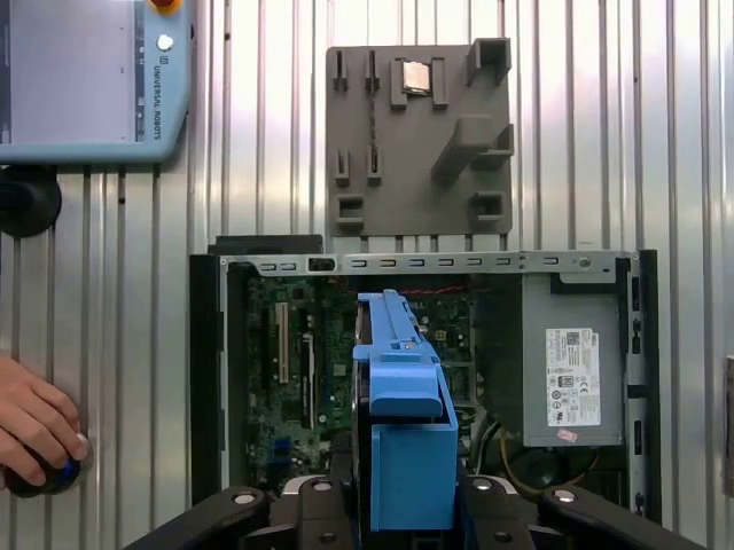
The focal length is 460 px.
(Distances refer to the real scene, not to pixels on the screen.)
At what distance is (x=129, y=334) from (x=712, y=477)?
69.0cm

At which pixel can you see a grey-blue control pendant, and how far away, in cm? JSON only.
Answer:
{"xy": [93, 81], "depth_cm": 49.1}

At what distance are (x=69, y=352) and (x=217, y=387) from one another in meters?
0.282

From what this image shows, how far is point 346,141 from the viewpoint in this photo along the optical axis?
0.515 meters

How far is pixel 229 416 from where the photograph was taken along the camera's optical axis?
0.353 m

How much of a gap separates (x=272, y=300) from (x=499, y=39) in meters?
0.370

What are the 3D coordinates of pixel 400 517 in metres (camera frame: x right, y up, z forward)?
(0.009, -0.058, 0.111)

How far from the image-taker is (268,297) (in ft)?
1.633

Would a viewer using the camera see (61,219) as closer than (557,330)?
No

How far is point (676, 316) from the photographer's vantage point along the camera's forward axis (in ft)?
1.711

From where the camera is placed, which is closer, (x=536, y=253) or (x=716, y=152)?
(x=536, y=253)

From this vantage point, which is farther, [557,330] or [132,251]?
[132,251]

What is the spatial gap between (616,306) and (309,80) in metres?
0.401

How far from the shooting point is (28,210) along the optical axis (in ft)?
1.653

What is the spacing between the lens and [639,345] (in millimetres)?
350

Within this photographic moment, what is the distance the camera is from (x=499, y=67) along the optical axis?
0.505 meters

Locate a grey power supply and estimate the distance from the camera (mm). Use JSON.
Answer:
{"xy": [569, 374], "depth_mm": 359}

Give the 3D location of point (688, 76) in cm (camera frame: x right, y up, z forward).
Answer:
(38.1, 24.0, 52.9)

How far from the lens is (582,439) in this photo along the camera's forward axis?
358mm
